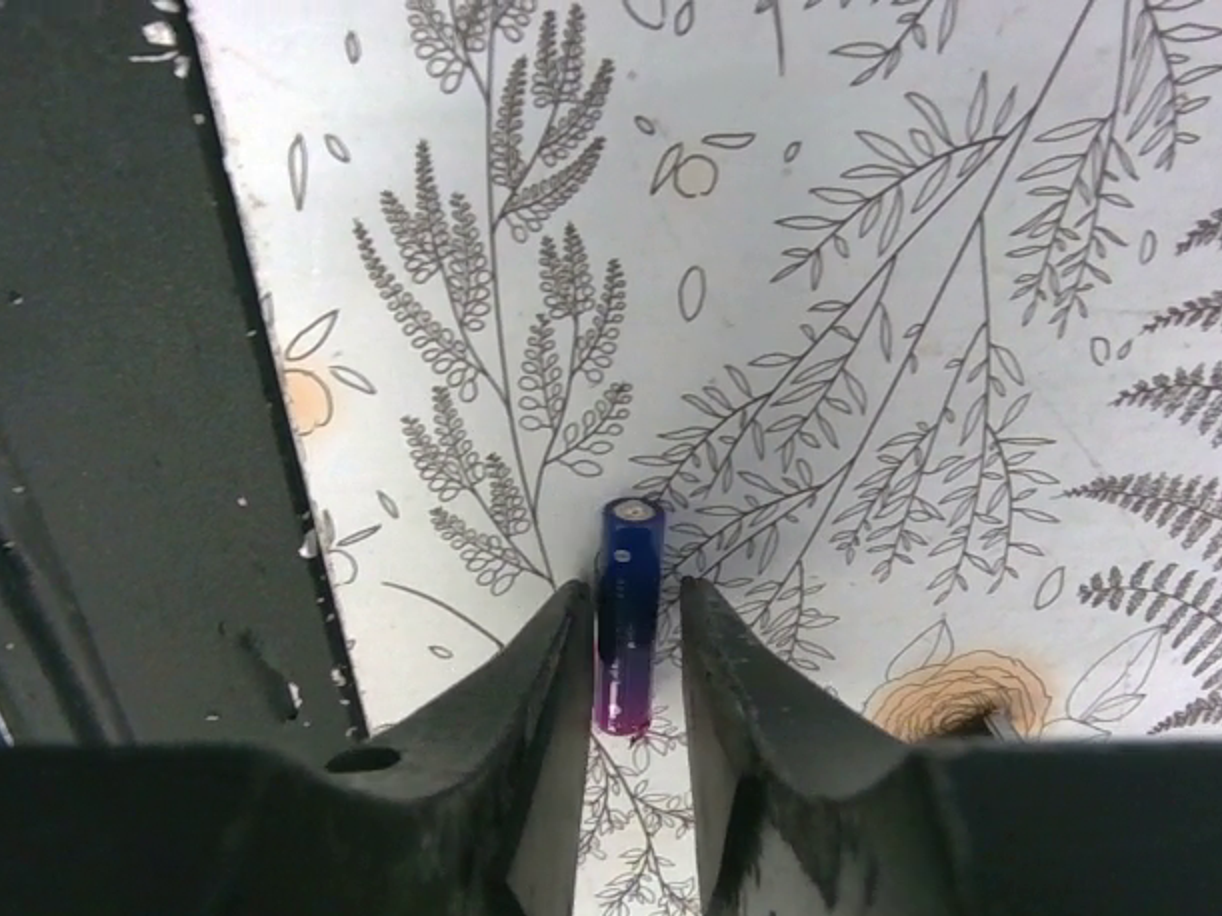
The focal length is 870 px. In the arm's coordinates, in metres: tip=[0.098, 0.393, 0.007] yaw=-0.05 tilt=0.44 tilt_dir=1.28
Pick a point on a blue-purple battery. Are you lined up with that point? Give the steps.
Blue-purple battery: at (629, 569)
Going straight down, the gripper lands at: (635, 596)
Error right in the image ≈ -0.001 m
Error up in the image ≈ 0.008 m
Image right, in the arm's axes = (cos(yaw), sin(yaw)) = (cos(-0.05), sin(-0.05)) = (0.999, -0.050)
Image up, in the arm's axes = (-sin(yaw), cos(yaw)) = (0.050, 0.999)
Move = error right * image right + error up * image up = -0.001 * (0.999, -0.050) + 0.008 * (0.050, 0.999) = (-0.001, 0.008) m
Goal = tip + move = (0.098, 0.393) + (-0.001, 0.008) = (0.097, 0.401) m
Length of the move = sqrt((-0.001)^2 + 0.008^2) = 0.008 m
Lined up (within 0.02 m)? 0.008 < 0.02, so yes
